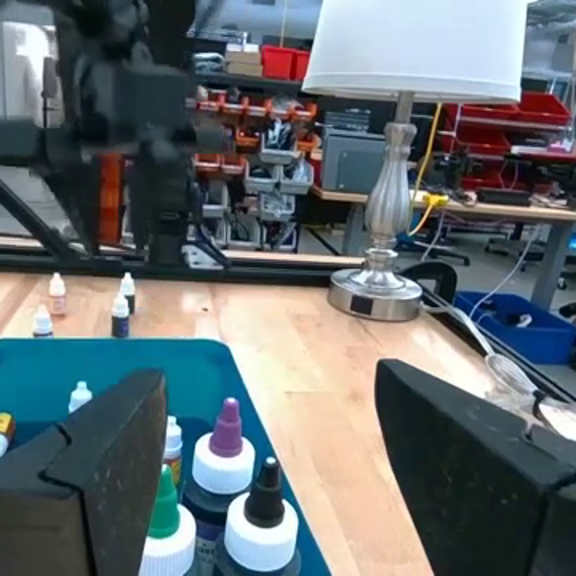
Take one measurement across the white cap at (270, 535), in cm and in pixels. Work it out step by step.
Actual size ≈ 2.5 cm
Endpoints: (226, 529), (294, 539)
Size in the image = sqrt((294 - 226)^2 + (539 - 529)^2) = 69 px
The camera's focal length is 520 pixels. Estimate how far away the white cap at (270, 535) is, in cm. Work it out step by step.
Depth = focal length * actual size / size in the image = 520 * 2.5 / 69 = 18.8 cm
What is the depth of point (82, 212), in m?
0.369
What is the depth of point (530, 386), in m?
0.467
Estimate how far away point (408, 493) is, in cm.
9.1
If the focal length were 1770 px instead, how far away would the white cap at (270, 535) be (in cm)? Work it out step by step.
Depth = focal length * actual size / size in the image = 1770 * 2.5 / 69 = 64.1 cm
